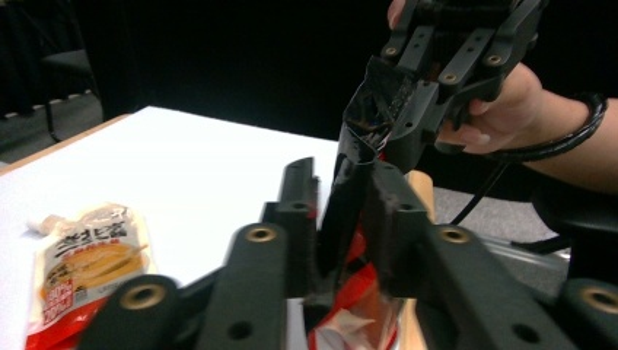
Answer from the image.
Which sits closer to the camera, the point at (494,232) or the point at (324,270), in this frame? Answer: The point at (324,270).
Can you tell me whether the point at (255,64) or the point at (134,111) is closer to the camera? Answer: The point at (255,64).
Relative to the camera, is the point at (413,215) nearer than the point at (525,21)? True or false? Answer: True.
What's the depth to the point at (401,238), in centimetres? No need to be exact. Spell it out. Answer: Eight centimetres.
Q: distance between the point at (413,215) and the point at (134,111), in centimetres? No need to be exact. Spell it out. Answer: One hundred sixty-two centimetres.
